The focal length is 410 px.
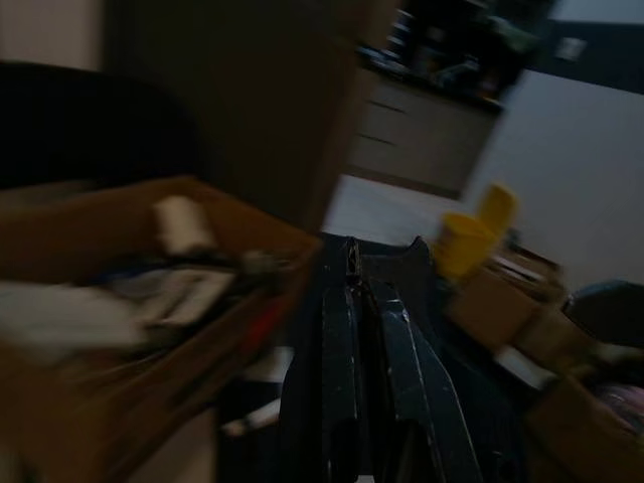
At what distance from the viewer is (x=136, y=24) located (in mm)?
790

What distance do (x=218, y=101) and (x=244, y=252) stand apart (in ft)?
1.069

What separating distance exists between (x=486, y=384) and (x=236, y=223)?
0.704 m

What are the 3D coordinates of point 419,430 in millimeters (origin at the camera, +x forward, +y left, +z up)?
(64, -14, -30)

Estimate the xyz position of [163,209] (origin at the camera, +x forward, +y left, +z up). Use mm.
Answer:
(751, 299, 55)

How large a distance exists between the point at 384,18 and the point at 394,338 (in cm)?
88.7

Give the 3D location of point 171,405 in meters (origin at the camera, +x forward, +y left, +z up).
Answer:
(0.440, 0.167, -0.178)

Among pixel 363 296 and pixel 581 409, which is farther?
pixel 581 409

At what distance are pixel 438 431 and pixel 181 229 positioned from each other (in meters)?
0.736

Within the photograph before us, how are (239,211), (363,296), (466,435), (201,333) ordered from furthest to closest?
(239,211), (201,333), (363,296), (466,435)

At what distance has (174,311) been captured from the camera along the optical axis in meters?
0.554

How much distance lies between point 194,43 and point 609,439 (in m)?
1.213

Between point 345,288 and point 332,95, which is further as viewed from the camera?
point 332,95

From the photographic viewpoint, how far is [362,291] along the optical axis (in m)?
0.091

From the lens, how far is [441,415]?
0.065 meters

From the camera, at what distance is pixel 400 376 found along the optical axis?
0.070 m

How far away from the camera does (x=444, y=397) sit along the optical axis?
0.223 feet

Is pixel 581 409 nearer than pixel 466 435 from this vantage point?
No

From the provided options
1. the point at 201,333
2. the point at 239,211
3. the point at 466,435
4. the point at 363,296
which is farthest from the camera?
the point at 239,211

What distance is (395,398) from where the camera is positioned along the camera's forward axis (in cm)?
6.7

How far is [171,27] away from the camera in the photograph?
795mm

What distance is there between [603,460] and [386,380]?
3.752ft

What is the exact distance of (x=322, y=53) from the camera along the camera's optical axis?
2.743ft
